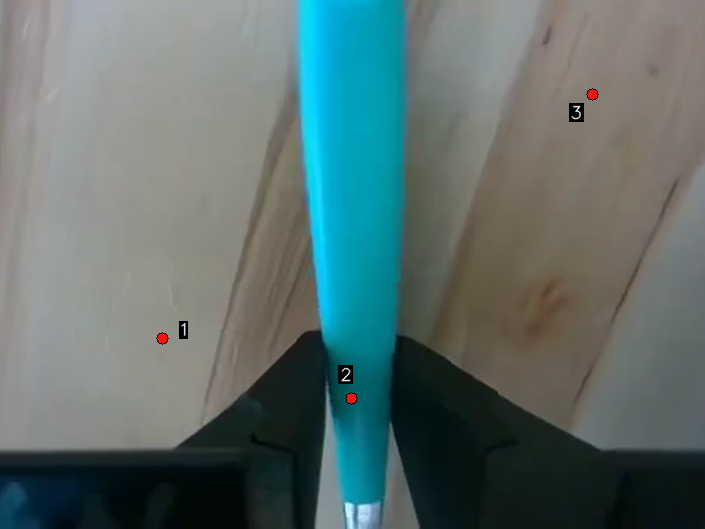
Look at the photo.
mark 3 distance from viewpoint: 8.6 cm.
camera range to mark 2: 9.3 cm.
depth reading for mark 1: 9.6 cm.
